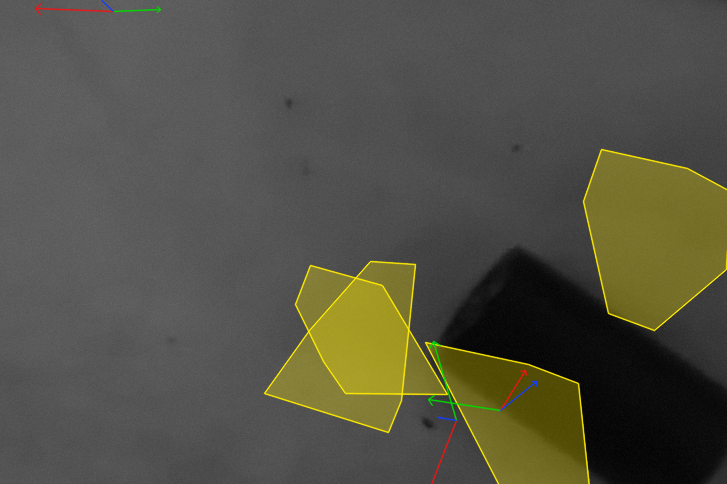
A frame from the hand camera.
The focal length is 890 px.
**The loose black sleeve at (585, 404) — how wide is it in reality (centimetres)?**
1.8

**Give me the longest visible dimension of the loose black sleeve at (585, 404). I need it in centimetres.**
3.6

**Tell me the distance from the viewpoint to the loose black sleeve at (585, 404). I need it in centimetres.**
10.6

